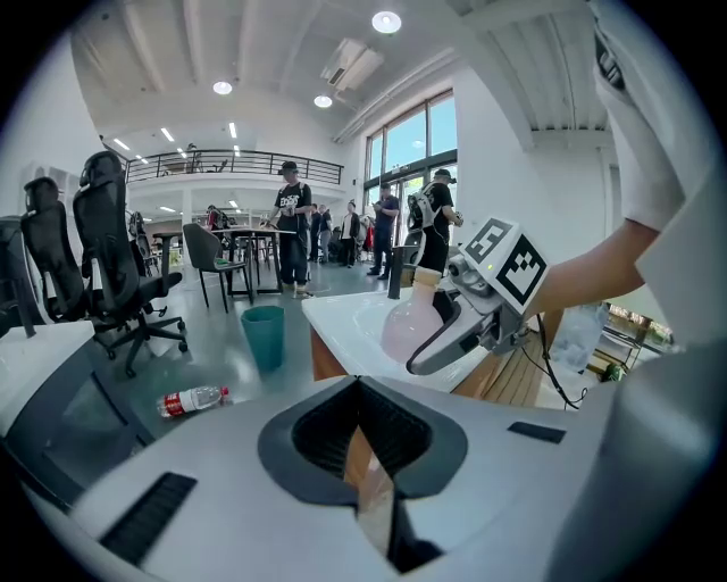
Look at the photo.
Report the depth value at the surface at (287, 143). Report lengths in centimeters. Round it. ~434 centimeters
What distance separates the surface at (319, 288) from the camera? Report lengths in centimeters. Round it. ~243 centimeters
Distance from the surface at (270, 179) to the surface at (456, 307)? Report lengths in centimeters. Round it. ~622 centimeters
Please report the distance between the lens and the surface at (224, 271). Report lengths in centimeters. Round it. ~127 centimeters
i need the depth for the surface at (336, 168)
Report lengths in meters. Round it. ~5.46 meters
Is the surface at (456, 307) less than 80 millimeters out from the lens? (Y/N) N
